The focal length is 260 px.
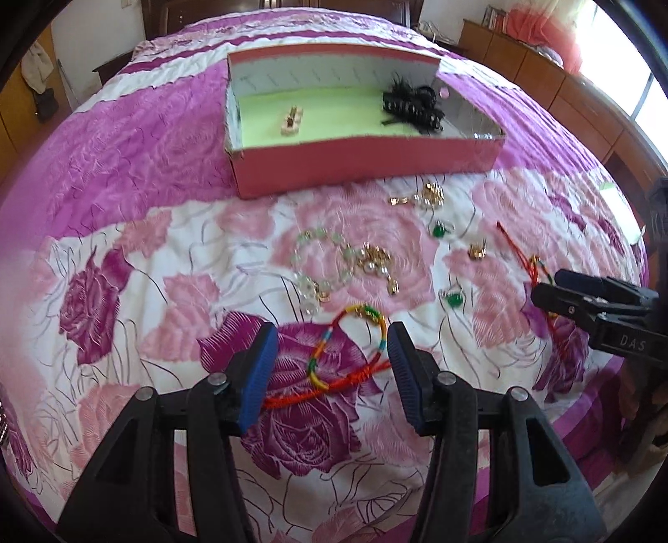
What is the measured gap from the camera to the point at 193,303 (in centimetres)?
13.4

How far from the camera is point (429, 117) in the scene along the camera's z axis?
0.244 m

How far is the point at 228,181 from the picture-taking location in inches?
7.58

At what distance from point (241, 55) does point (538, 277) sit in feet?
1.186

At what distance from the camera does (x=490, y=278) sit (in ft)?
0.545

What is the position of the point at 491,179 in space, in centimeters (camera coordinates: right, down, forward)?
(18.1, -9.8, 23.4)

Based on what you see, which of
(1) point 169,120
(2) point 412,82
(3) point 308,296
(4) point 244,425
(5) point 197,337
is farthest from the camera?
(2) point 412,82

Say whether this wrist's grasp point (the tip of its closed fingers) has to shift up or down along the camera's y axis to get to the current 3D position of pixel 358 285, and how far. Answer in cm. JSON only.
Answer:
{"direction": "up", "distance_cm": 2.3}

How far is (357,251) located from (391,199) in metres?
0.061

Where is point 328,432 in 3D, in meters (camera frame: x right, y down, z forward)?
(0.000, 0.079, 0.105)

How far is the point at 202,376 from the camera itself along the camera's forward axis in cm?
11.3

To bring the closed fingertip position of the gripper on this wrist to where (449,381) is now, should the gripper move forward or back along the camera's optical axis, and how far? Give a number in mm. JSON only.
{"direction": "back", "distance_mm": 59}

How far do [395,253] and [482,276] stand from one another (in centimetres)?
7.0

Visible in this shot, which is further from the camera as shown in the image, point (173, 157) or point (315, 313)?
point (173, 157)

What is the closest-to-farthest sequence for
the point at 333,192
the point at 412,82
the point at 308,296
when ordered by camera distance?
1. the point at 308,296
2. the point at 333,192
3. the point at 412,82

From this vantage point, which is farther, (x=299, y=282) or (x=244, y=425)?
(x=299, y=282)

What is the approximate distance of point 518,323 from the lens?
0.473 feet

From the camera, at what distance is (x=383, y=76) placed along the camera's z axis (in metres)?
0.258

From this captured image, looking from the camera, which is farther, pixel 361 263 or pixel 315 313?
pixel 361 263

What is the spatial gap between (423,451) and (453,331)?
2.99 inches

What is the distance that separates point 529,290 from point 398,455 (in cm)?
15.7

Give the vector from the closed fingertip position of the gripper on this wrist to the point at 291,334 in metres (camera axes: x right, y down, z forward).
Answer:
(-0.020, 0.002, 0.006)

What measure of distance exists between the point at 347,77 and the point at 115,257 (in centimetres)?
31.3

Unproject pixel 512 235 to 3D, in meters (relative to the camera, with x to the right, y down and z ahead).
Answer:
(0.167, -0.028, 0.189)

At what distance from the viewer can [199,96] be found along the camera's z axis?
0.268 meters

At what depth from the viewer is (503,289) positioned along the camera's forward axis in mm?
160

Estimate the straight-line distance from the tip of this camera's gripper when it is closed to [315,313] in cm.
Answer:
1.9
